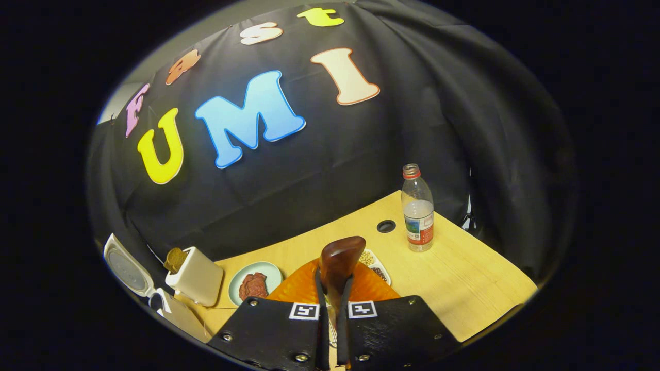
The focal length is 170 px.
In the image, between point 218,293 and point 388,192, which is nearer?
point 218,293

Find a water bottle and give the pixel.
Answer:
(417, 208)

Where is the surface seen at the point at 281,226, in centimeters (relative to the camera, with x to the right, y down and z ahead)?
(-18.9, 16.5, 59.5)

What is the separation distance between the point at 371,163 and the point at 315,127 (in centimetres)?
24.4

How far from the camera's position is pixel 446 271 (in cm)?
22.8

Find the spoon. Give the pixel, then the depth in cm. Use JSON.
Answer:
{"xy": [341, 259], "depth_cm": 9.2}

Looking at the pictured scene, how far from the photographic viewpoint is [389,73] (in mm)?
474

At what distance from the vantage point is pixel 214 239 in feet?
1.83

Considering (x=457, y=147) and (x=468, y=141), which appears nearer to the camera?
(x=468, y=141)

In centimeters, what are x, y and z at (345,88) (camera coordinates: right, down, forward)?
(4.9, -40.4, 48.7)

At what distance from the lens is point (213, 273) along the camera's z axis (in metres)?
0.39

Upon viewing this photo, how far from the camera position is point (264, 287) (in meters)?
0.35

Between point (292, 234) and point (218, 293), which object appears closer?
point (218, 293)

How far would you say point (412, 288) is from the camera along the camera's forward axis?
23.3 cm

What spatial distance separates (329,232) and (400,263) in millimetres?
269

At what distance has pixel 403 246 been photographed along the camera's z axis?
347 millimetres

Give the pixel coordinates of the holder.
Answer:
(196,280)

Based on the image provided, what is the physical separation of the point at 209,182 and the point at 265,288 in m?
0.46

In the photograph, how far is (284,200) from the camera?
568 mm

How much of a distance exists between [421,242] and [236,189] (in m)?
0.59
